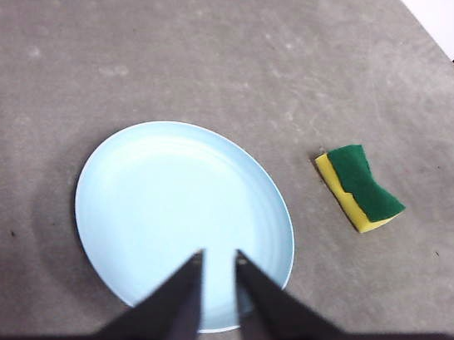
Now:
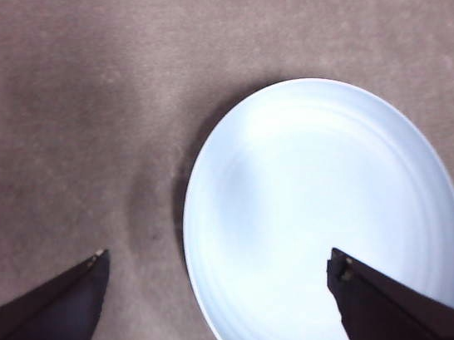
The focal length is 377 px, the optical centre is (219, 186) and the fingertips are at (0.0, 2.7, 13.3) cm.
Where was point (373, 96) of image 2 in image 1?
[224, 138]
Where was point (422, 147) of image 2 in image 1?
[261, 173]
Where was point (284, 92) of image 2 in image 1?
[153, 130]
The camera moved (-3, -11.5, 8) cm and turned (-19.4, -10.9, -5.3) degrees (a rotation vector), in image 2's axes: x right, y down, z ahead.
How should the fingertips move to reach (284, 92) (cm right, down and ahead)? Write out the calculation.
Match in image 1: (153, 130)
Lens distortion: small
With the camera's turn undone = (153, 130) rotated by (19.4, 10.9, 5.3) degrees = (235, -15)
Disparity in y = -15 - 92 = -107 px
Pixels from centre = -15 - 186 = -201 px
Depth = (focal length * move down - pixels from centre * move ahead) / disparity = (377 * (-11.5) - (-201) * 8) / (-107) = (-4335.5 - (-1608)) / (-107) = -2727.5 / (-107) = 25.5 cm
Right of the camera = (x - centre x) * depth / focal length = (284 - 219) * 25.5 / 377 = 4.4 cm
Down from the camera = (y - centre y) * depth / focal length = (92 - 186) * 25.5 / 377 = -6.4 cm
From the fingertips = (right, down, depth) - fingertips = (4.4, -6.4, 25.5) - (0.0, 2.7, 13.3) = (4.4, -9.1, 12.2) cm
Between the fingers? no
